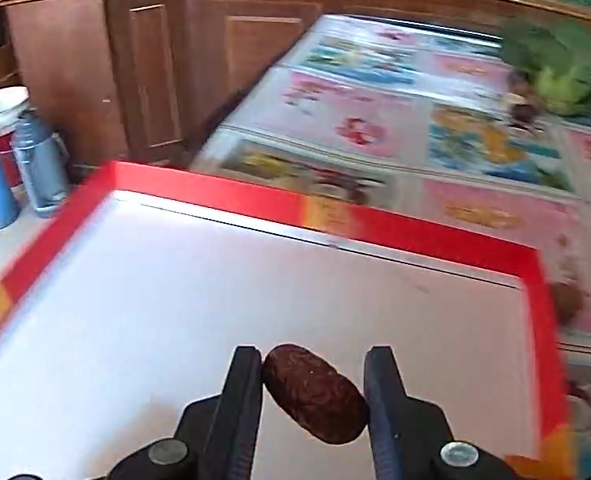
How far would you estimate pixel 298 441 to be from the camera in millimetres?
177

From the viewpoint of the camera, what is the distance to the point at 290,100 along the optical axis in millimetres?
412

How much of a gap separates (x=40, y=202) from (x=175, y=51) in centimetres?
64.7

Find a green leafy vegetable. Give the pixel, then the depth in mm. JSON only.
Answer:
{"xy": [561, 68], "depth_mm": 407}

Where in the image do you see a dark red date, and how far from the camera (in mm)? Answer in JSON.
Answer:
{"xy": [316, 404], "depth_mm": 103}

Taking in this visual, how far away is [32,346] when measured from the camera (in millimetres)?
200

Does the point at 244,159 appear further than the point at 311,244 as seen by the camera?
Yes

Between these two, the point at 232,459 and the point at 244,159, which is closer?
the point at 232,459

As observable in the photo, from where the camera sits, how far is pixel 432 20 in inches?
44.97

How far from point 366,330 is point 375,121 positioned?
0.227 metres

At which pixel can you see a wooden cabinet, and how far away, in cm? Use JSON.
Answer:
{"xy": [172, 52], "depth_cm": 133.6}

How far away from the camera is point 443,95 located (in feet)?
1.487

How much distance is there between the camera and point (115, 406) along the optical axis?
182 mm

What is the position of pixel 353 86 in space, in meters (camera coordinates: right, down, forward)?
(0.055, -0.148, 0.452)

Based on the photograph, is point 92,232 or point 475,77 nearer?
point 92,232

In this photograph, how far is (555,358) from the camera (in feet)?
0.603

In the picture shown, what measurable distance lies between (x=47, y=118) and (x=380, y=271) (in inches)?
60.68

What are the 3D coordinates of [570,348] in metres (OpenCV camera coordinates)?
(0.142, 0.056, 0.218)

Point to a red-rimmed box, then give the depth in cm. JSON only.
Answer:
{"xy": [187, 187], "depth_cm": 27.1}

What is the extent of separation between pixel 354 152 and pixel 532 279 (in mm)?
173

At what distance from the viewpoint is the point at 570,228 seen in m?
0.293
